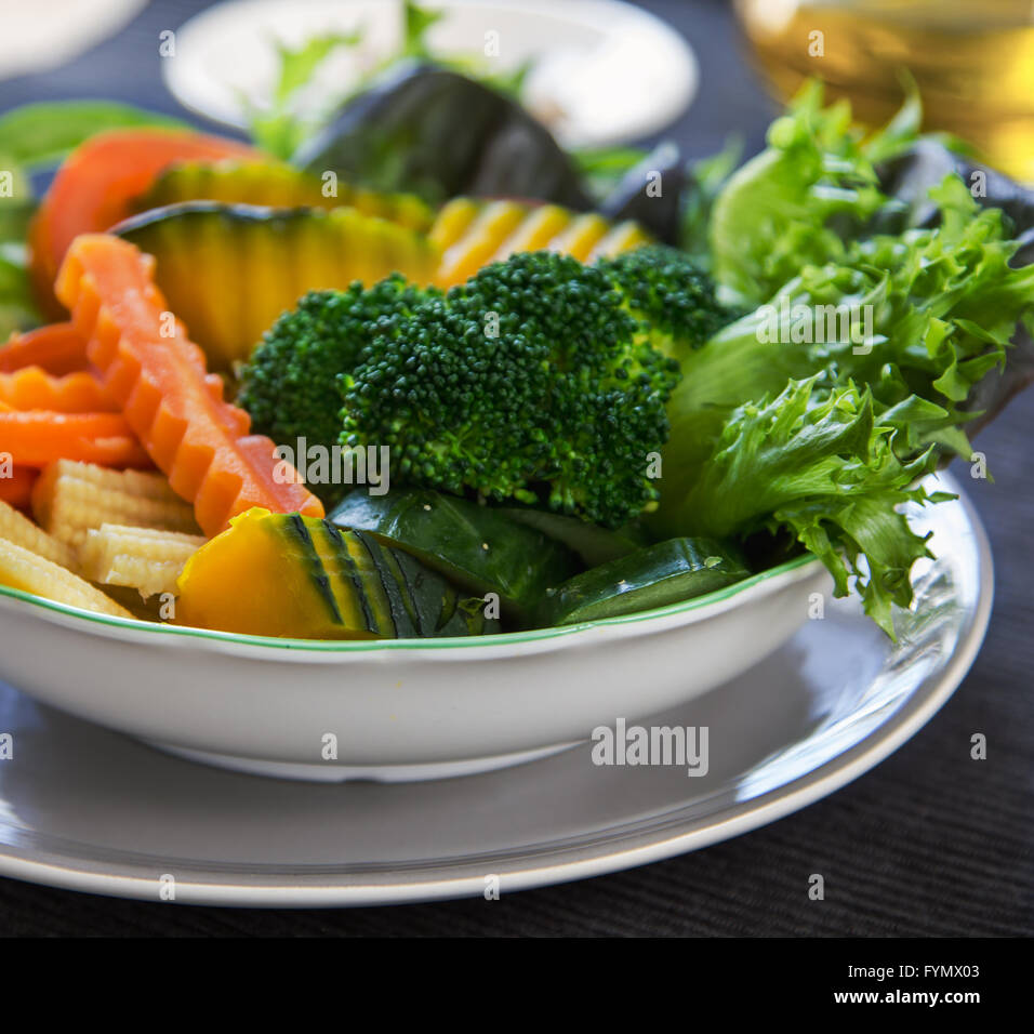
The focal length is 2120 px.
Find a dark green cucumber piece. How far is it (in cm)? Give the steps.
Location: (462, 542)
Endpoints: (344, 500), (569, 575)
Apparent span = √((569 - 344)² + (575 - 500)²) = 237 px
Actual span ≈ 4.3 cm
Depth = focal length × actual span / apparent span = 2120 × 4.3 / 237 = 38.5 cm
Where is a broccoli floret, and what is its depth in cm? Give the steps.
Location: (518, 389)
Endpoints: (344, 375), (664, 403)
Apparent span = √((664 - 344)² + (403 - 375)²) = 321 px
Actual span ≈ 6.0 cm
Depth = focal length × actual span / apparent span = 2120 × 6.0 / 321 = 39.6 cm
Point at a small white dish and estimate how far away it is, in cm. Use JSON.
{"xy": [331, 677], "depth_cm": 34.8}
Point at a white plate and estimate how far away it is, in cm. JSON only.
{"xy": [228, 823], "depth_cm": 36.9}
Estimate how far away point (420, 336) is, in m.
0.402
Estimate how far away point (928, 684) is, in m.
0.386
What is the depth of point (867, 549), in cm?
37.6
